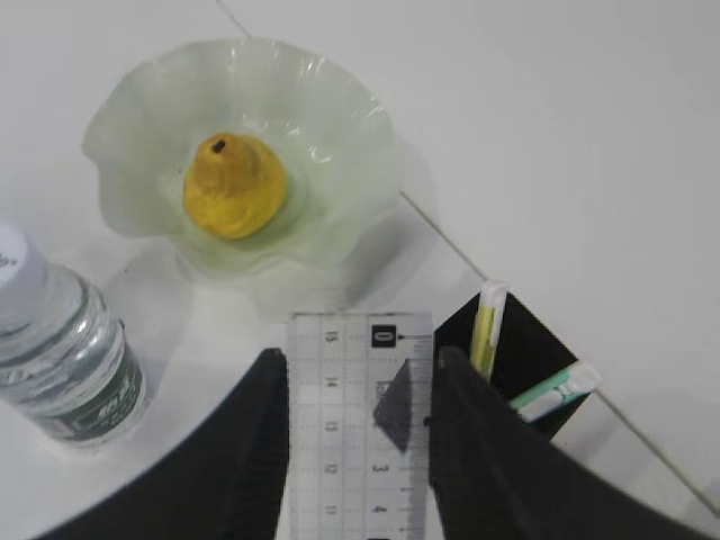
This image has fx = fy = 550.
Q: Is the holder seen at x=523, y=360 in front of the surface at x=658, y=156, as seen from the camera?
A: Yes
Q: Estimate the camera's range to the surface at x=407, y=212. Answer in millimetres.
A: 457 millimetres
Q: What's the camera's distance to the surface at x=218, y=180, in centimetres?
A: 35.8 centimetres
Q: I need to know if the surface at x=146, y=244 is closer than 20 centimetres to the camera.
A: No
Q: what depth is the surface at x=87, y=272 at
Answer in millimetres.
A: 388 millimetres
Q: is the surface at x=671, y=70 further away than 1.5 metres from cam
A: No
